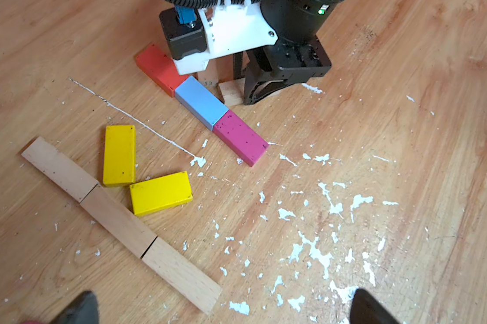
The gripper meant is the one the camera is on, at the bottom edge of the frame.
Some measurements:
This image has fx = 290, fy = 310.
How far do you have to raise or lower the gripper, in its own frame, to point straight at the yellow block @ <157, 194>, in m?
down: 0.09 meters
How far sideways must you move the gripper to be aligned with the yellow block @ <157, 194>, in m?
left: 0.07 meters
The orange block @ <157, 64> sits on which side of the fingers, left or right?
left
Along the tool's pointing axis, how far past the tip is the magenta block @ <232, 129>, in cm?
23 centimeters
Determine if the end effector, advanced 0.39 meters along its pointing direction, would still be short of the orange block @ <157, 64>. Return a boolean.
false
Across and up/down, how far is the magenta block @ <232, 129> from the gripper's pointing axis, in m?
right: 0.01 meters; down: 0.05 meters
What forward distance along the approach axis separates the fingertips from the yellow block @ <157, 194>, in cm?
17 centimeters
